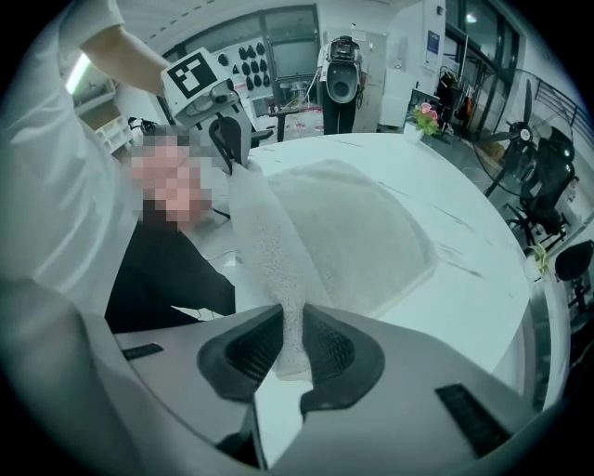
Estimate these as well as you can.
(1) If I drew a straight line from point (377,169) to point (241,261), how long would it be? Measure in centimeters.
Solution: Just about 34.5 centimeters.
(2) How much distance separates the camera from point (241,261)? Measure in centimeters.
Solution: That's 19.3 centimeters.
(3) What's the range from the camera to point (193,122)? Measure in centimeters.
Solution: It's about 15.0 centimeters away.
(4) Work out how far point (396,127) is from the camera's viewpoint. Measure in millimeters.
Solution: Roughly 1890 millimeters from the viewpoint.
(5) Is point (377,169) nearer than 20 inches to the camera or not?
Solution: yes
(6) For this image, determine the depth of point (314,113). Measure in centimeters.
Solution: Looks like 190.5 centimeters.
